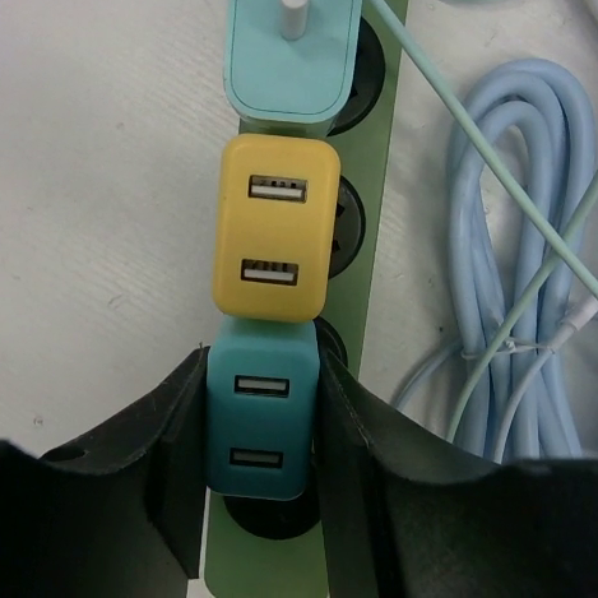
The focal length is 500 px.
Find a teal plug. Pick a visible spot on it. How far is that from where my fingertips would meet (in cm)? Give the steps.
Where the fingertips would meet: at (261, 360), depth ≈ 14.9 cm
Teal plug: at (288, 87), depth ≈ 10.4 cm
Ahead = object depth − fingertip depth = 10.4 − 14.9 = -4.5 cm
Right of the fingertips ≈ 0.6 cm
Down from the fingertips ≈ -6.2 cm
Straight-line distance = √(ahead² + right² + down²) = √((-4.5)² + 0.6² + (-6.2)²) = 7.7 cm
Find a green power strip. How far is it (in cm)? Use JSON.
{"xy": [246, 565], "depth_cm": 17.3}
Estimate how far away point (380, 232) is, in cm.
18.4
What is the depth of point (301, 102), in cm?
10.4
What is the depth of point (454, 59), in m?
0.172
